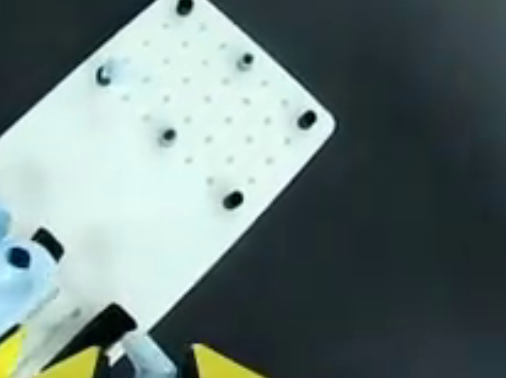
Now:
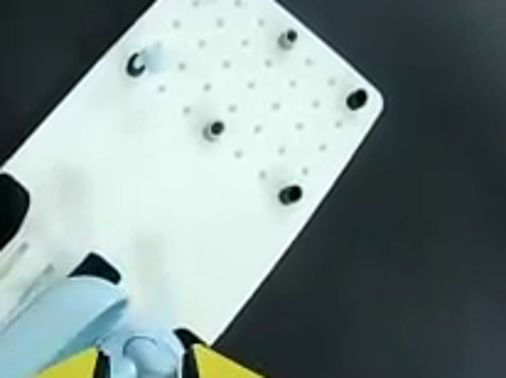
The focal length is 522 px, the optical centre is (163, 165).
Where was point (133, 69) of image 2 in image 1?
[102, 80]
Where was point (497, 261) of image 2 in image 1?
[449, 287]
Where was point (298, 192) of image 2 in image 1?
[240, 199]
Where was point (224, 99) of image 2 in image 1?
[181, 111]
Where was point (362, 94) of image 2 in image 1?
[312, 115]
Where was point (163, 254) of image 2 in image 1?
[110, 244]
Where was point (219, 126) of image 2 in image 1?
[172, 134]
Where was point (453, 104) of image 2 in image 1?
[411, 132]
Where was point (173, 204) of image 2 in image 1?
[123, 201]
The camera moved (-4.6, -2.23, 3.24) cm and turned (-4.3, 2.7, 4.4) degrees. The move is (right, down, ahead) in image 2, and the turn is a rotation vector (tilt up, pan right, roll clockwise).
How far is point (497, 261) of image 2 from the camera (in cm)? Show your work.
In image 1: (449, 287)
Lens distortion: too large to triangulate
Depth ~ 33.4 cm
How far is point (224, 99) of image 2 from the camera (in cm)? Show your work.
In image 1: (181, 111)
Lens distortion: small
Without the rotation = (181, 111) rotated by (4.3, -2.7, -4.4) degrees = (151, 71)
Disparity in x = 151 - 224 = -73 px
Pixels from centre = 151 - 163 = -12 px
Depth = (focal length * move right - pixels from centre * move ahead) / disparity = (522 * (-4.6) - (-12) * 3.24) / (-73) = (-2401.2 - (-38.88)) / (-73) = -2362.32 / (-73) = 32.4 cm
